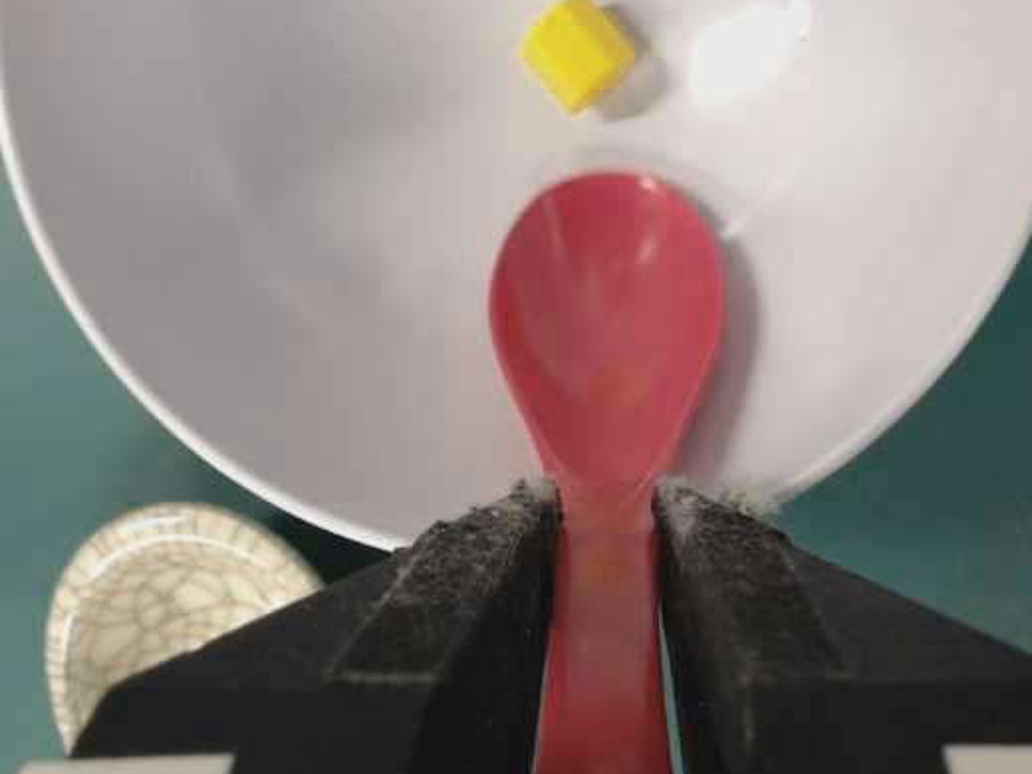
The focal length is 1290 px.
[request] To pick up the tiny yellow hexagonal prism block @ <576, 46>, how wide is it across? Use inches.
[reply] Roughly 0.6 inches.
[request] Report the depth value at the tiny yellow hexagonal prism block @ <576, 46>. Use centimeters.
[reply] I'd estimate 22.3 centimeters.
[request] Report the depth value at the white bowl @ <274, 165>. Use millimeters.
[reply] The camera is 228 millimeters from the white bowl @ <274, 165>.
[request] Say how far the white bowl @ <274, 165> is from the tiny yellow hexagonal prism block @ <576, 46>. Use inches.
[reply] Looks like 2.2 inches.
